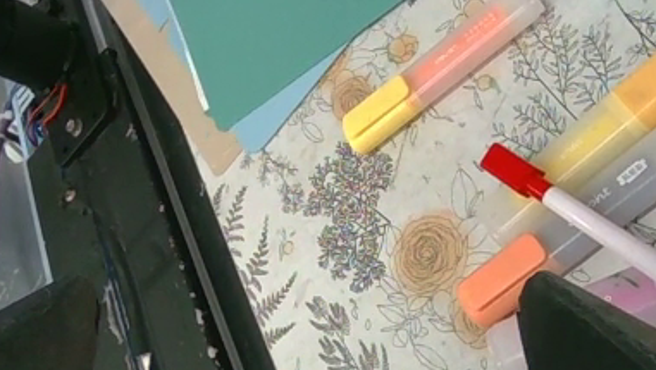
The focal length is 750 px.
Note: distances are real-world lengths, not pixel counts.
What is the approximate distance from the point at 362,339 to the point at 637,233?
141mm

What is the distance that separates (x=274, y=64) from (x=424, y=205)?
5.83 inches

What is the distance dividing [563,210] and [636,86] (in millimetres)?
58

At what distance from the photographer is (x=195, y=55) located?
0.509 meters

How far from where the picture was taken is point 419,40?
400 mm

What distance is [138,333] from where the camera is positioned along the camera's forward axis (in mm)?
475

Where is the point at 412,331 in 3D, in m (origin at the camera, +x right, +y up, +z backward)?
(0.040, -0.070, -0.354)

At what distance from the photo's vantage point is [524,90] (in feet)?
1.158

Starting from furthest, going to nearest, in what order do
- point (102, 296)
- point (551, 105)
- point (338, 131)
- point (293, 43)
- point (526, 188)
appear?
point (102, 296), point (293, 43), point (338, 131), point (551, 105), point (526, 188)

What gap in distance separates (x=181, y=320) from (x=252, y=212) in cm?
8.1

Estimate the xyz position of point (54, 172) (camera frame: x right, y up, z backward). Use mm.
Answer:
(-220, 10, -593)

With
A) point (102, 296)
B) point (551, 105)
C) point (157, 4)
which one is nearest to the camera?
point (551, 105)

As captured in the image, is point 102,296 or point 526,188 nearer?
point 526,188

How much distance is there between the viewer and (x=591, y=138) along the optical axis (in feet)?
1.013

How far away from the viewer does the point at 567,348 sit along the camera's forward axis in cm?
12.2

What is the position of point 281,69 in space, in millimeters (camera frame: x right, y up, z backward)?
(-29, 70, -457)

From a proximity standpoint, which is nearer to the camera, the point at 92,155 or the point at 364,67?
the point at 364,67

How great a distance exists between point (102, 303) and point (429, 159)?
0.257 m

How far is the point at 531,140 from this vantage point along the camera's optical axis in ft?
1.126

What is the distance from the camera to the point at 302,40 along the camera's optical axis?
1.481ft

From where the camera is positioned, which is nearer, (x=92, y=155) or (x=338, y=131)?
(x=338, y=131)

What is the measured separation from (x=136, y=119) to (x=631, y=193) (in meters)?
0.364

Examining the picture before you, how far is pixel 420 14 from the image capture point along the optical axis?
1.324 ft
